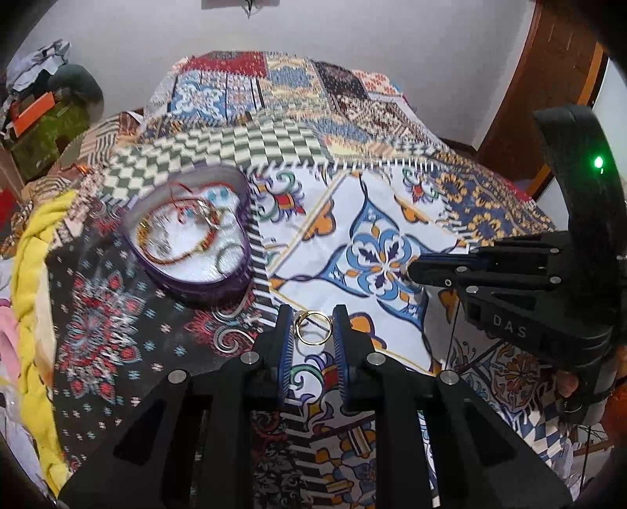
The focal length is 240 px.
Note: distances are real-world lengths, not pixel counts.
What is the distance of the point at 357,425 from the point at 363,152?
25.2 cm

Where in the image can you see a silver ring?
[229, 256]

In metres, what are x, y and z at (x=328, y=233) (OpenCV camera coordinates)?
(0.011, -0.014, 0.190)

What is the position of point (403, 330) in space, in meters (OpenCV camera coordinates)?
(0.062, 0.054, 0.153)

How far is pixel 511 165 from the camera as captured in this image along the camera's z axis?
134.2 cm

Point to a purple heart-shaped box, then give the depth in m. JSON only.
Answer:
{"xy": [196, 291], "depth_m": 0.126}

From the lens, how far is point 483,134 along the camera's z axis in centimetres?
161.8

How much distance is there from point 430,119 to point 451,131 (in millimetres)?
296

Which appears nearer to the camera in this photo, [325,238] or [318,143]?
[325,238]

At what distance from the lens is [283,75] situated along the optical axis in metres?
0.529

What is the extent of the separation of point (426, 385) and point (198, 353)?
121 mm

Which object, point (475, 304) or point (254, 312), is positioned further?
point (254, 312)

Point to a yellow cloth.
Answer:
(31,274)

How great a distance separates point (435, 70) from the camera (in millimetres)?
1176

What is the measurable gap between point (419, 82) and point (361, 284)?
1794mm

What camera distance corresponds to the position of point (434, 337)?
153 millimetres

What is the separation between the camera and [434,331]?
157 millimetres

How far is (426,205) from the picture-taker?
222mm

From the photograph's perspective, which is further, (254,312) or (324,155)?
(324,155)

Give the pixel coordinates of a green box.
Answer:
(47, 129)

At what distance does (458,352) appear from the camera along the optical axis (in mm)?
147

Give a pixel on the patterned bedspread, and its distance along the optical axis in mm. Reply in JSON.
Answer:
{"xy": [376, 219], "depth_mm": 200}

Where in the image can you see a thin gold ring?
(312,328)
